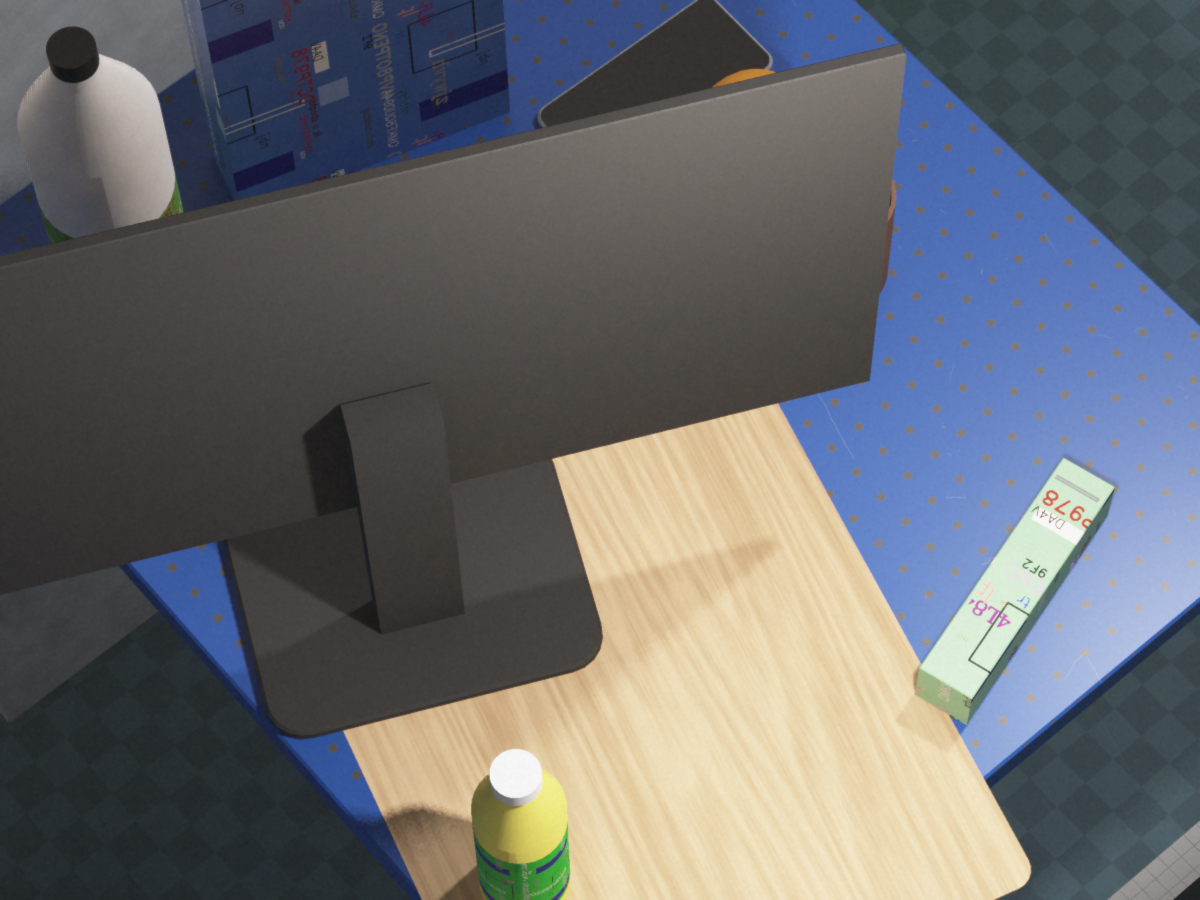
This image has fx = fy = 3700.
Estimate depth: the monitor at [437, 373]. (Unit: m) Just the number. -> 2.13
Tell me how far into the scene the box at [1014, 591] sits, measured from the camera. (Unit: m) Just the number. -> 2.33
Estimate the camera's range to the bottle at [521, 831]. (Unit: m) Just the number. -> 2.16
